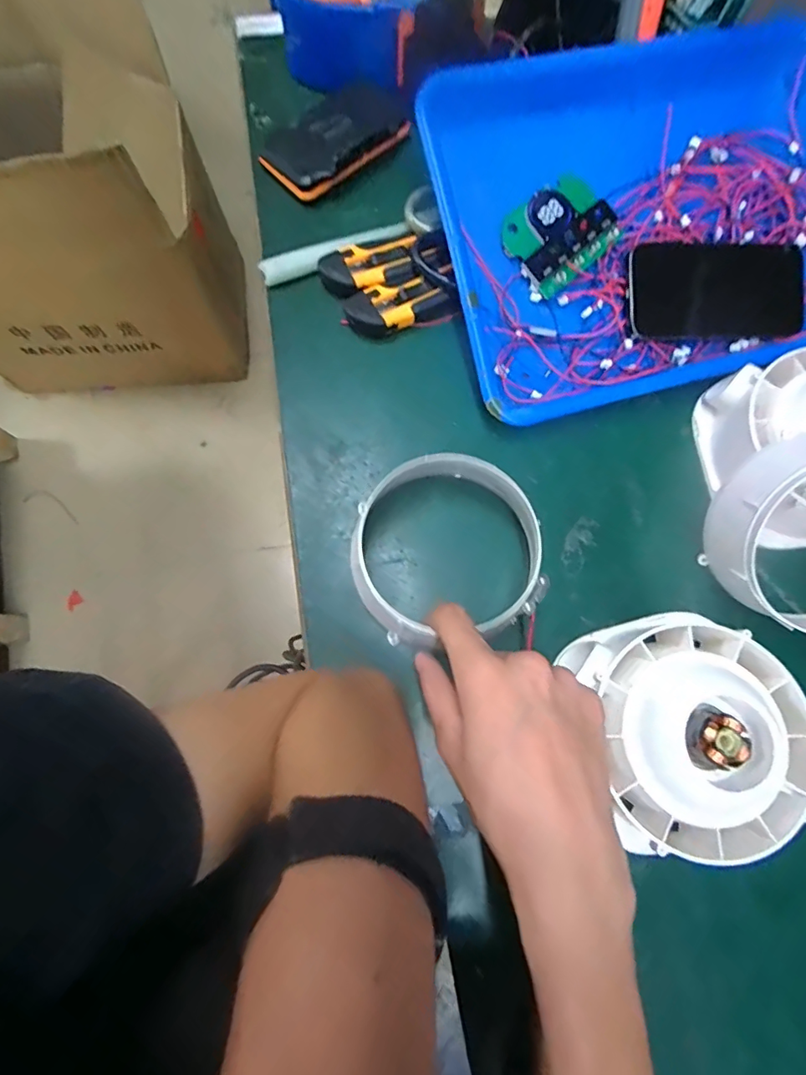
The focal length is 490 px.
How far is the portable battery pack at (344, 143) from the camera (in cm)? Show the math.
Endpoints: (273, 178), (398, 96)
True size ≈ 13.0 cm
Apparent size = √((398 − 273)² + (178 − 96)²) = 149 px
Distance from the camera = focal length × true size / apparent size = 490 × 13.0 / 149 = 42.8 cm
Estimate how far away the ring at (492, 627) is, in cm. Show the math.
Endpoints: (350, 551), (542, 551)
True size ≈ 11.9 cm
Apparent size = 542 − 350 = 192 px
Distance from the camera = focal length × true size / apparent size = 490 × 11.9 / 192 = 30.4 cm
